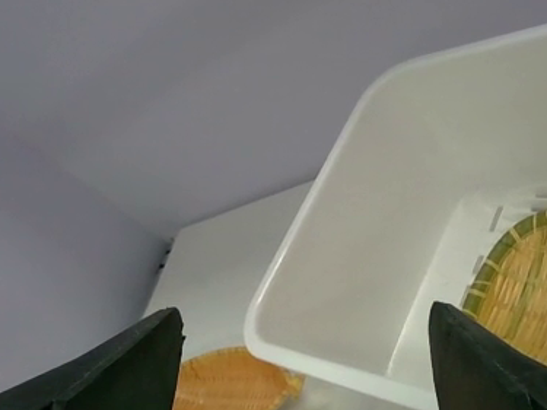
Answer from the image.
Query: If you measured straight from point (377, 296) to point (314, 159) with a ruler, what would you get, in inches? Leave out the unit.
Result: 13.3
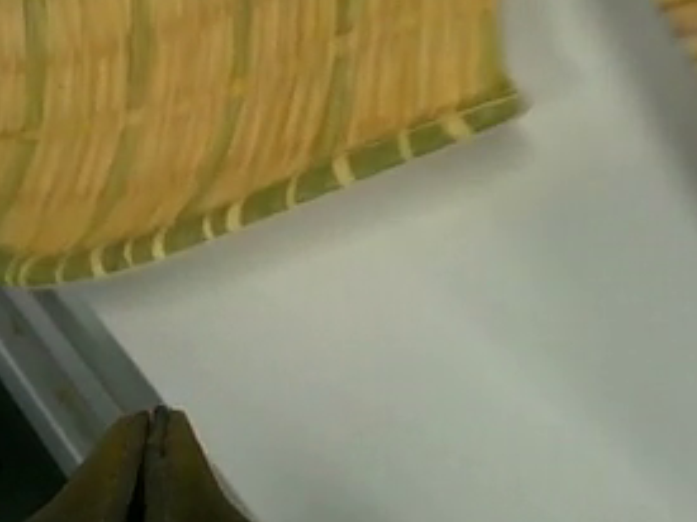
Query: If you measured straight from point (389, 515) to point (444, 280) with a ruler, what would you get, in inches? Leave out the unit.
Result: 2.4
